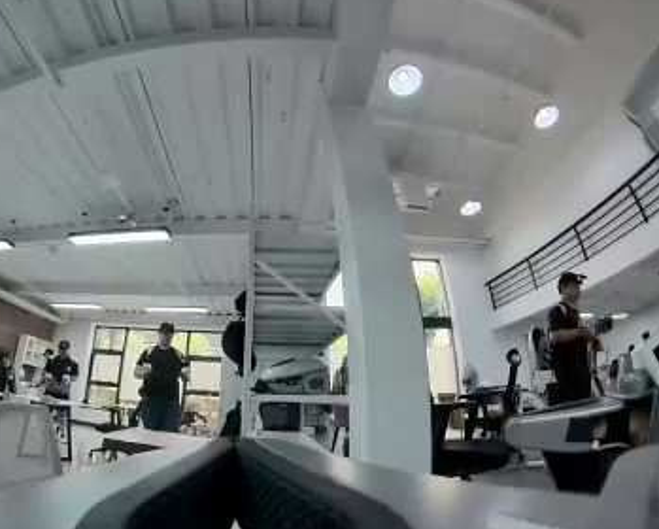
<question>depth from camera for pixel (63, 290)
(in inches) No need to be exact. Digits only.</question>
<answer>143</answer>
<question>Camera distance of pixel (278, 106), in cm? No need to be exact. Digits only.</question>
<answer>202</answer>
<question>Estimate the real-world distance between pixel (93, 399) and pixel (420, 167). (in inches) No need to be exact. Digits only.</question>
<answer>238</answer>
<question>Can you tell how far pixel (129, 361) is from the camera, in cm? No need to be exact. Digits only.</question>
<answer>389</answer>
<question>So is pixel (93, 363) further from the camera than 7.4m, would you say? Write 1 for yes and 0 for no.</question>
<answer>0</answer>
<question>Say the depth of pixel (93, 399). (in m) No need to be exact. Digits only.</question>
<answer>3.42</answer>
